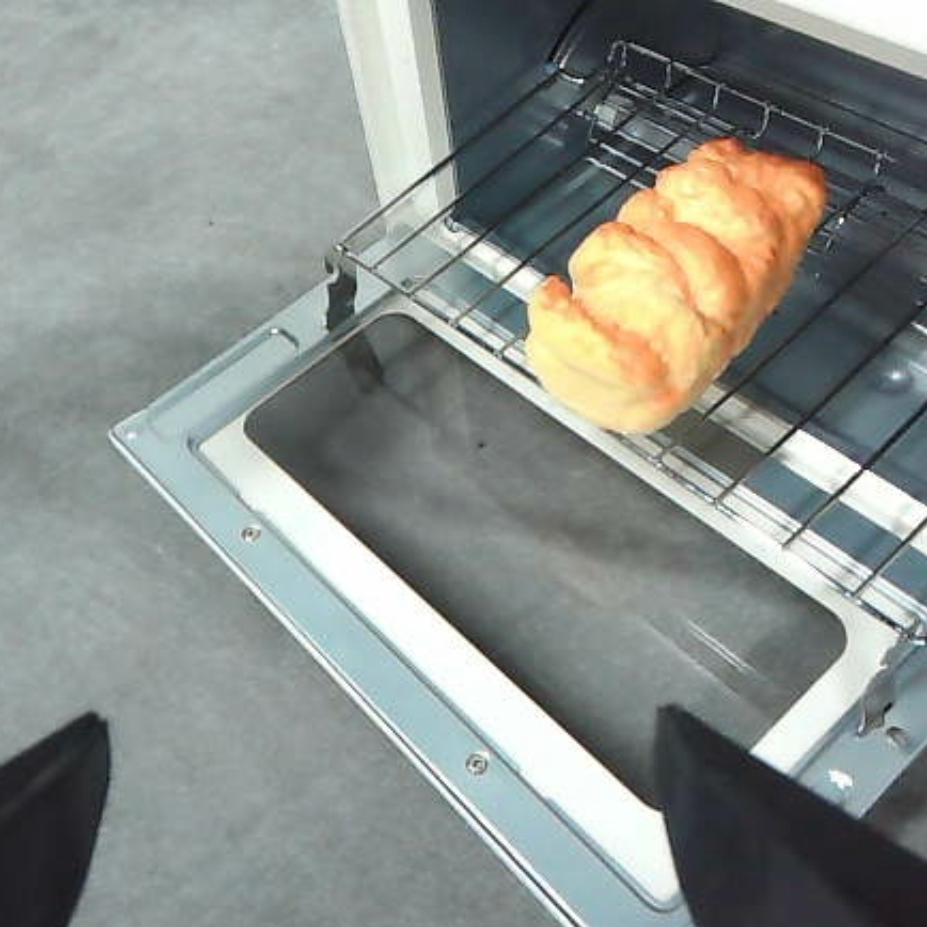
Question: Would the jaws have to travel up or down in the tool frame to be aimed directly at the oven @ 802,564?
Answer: You'd move down.

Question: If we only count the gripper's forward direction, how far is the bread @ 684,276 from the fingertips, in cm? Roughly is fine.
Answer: 19cm ahead.

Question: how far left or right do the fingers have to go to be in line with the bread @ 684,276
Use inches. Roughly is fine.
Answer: It's 4in right.

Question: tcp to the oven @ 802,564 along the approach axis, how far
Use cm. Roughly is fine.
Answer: I'd say 19cm.

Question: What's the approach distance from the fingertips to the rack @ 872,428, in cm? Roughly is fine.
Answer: Roughly 24cm.

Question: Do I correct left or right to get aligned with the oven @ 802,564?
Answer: Right, no doubt.

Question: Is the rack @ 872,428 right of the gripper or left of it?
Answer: Easy: right.

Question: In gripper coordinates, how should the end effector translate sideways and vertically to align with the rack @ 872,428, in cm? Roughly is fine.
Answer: It's 18cm right and 3cm down.

